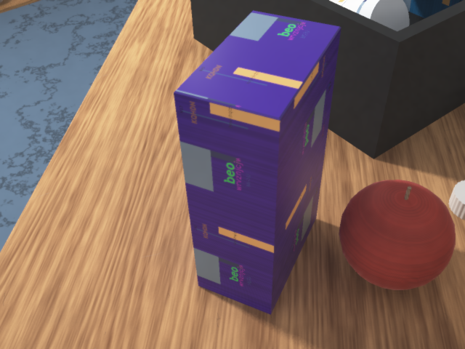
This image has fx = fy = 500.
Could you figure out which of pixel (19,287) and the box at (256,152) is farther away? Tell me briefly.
Of the pair pixel (19,287) and the box at (256,152), the one farther out is pixel (19,287).
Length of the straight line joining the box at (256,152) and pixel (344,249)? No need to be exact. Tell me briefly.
The estimated distance from pixel (344,249) to the box at (256,152) is 13 cm.
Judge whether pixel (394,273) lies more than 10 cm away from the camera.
Yes
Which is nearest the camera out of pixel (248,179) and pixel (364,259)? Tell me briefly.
Looking at pixel (248,179) and pixel (364,259), the camera sits closer to pixel (248,179).
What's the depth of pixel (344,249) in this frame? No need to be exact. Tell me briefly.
Pixel (344,249) is at a depth of 35 cm.
